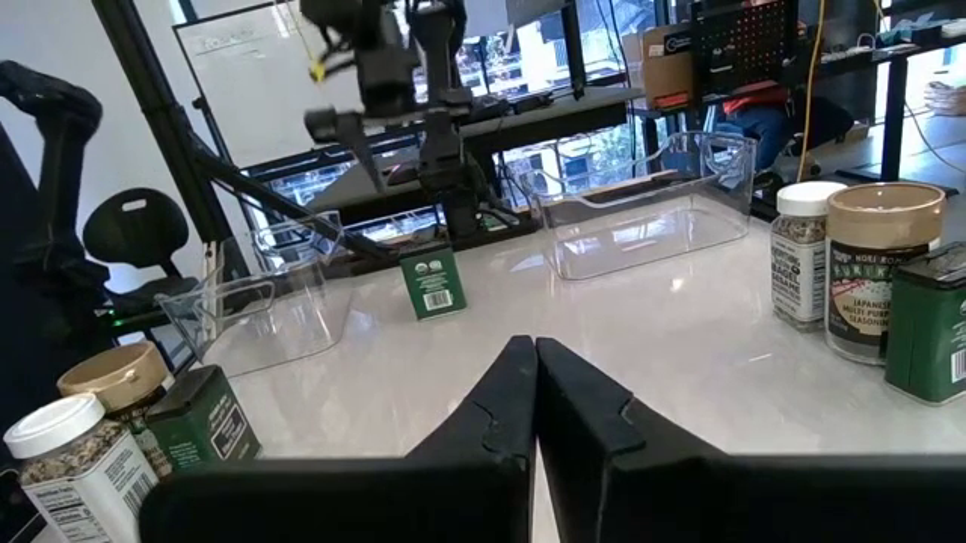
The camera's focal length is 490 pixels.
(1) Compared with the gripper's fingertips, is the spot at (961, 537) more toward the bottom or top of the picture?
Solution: The spot at (961, 537) is closer to the bottom edge than the gripper's fingertips.
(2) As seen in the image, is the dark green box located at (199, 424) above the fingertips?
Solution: No.
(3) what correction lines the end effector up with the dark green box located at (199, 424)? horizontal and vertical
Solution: Relative to where the gripper currently aims, the dark green box located at (199, 424) lies 20.1cm left and 15.0cm down.
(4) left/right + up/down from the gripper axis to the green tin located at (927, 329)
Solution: In the end effector's frame, pointing the fingers straight at the green tin located at (927, 329) calls for a shift of 23.7cm right and 6.9cm down.
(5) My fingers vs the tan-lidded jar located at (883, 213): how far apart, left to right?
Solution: The lateral offset of the tan-lidded jar located at (883, 213) from the gripper fingertips is 22.3cm right.
